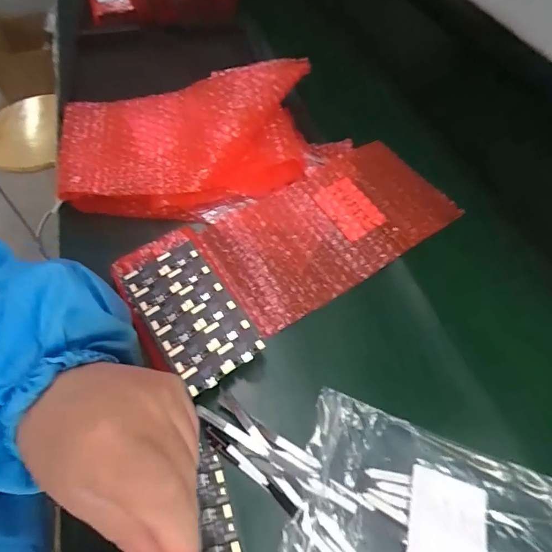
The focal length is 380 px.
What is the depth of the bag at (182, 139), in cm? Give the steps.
Edge pixels: (57, 193), (302, 141)
True span: about 29.8 cm
Apparent span = sqrt((302 - 57)^2 + (193 - 141)^2) = 250 px
Distance = focal length * true span / apparent span = 380 * 29.8 / 250 = 45.3 cm
